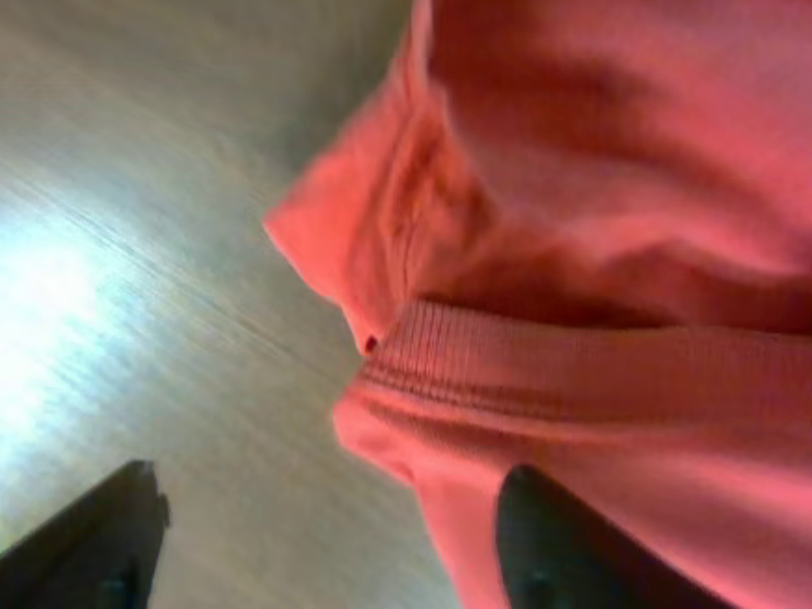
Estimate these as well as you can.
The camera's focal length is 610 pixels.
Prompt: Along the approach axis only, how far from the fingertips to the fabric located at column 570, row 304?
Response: 8.7 centimeters

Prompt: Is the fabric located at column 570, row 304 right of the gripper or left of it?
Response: right

